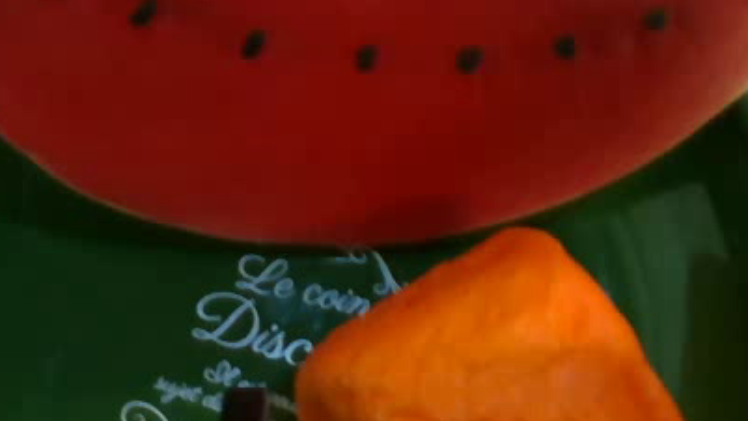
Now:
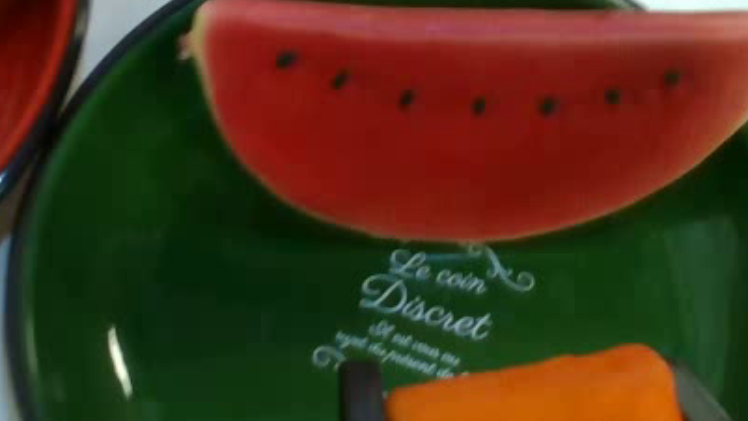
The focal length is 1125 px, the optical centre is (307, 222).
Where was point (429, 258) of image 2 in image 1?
[293, 267]
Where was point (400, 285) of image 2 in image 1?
[249, 309]
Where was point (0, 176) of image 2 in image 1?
out of view
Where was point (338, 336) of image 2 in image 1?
[159, 385]
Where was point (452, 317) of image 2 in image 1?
hidden
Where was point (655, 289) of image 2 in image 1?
hidden
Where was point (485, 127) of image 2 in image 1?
[375, 89]
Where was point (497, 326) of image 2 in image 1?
hidden
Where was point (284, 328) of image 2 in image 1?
[80, 373]
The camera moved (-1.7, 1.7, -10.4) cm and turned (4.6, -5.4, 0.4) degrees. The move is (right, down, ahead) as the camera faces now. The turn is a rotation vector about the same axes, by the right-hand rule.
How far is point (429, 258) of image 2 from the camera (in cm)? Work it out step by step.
In image 1: (293, 267)
Lens distortion: small
Corrected for the turn = (293, 267) rotated by (-4.6, 5.4, -0.4) degrees = (400, 358)
Shift in y = 358 − 258 = 100 px
Pixels from centre = 358 − 222 = 136 px
Depth = (focal length × move down − pixels from centre × move ahead) ÷ shift = (1125 × 1.7 − 136 × (-10.4)) ÷ 100 = (1912.5 − (-1414.4)) ÷ 100 = 3326.9 ÷ 100 = 33.3 cm
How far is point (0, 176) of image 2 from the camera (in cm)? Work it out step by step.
In image 1: out of view, so can't triangulate
Depth by eye ≈ 30.5 cm
